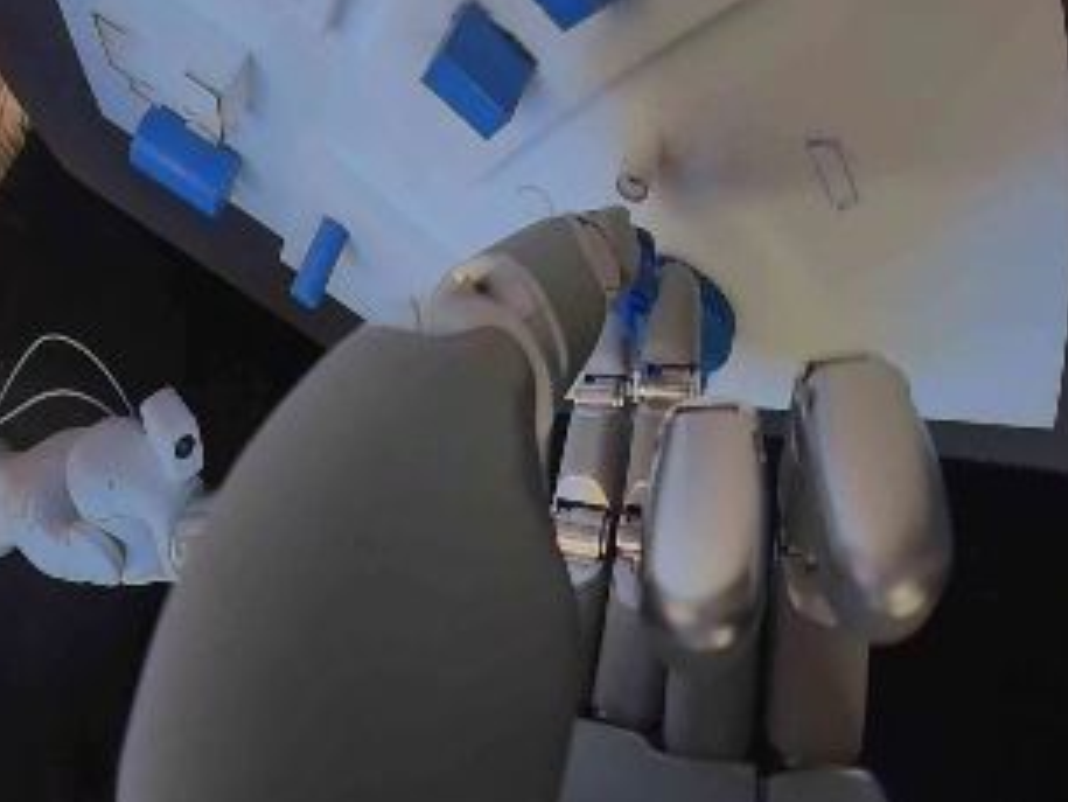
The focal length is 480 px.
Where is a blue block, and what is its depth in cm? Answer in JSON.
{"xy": [477, 68], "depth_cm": 9.6}
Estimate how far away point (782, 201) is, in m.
0.11
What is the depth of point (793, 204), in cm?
11.0
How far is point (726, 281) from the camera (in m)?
0.15
